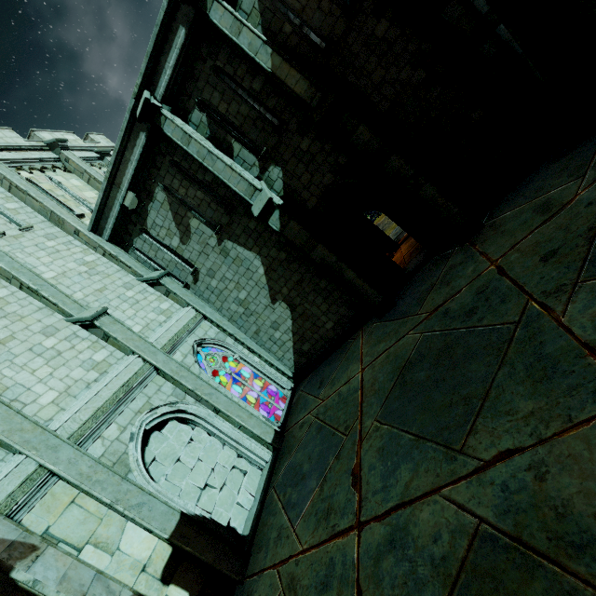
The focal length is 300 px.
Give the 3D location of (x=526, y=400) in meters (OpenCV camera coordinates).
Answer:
(3.07, 1.38, 4.00)

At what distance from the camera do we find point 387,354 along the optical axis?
789 centimetres

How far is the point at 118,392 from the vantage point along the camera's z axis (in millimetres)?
8023

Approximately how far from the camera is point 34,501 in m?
5.85

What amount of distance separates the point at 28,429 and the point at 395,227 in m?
16.6

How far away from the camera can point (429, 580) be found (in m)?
3.58

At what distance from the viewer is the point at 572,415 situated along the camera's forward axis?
3.45 metres

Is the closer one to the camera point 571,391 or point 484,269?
point 571,391

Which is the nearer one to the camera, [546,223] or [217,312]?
[546,223]

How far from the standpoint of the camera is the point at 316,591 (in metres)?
4.88

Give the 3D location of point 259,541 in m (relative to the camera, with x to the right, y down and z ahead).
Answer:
(-0.94, 5.94, 7.27)

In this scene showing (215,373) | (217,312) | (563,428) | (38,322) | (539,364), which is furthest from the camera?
(217,312)

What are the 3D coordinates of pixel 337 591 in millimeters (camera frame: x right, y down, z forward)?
(604, 4483, 4547)

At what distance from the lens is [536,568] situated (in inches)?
113

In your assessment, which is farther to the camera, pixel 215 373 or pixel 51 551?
pixel 215 373

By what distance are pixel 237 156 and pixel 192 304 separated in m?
5.72

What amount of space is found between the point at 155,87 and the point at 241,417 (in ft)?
34.7

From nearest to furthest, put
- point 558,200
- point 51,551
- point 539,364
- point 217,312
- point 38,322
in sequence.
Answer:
1. point 539,364
2. point 51,551
3. point 558,200
4. point 38,322
5. point 217,312

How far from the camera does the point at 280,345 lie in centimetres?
1221

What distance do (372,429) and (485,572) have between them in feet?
10.5

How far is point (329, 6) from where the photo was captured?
7609 millimetres

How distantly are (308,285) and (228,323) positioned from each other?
3.91 m

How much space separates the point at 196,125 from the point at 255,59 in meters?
2.71
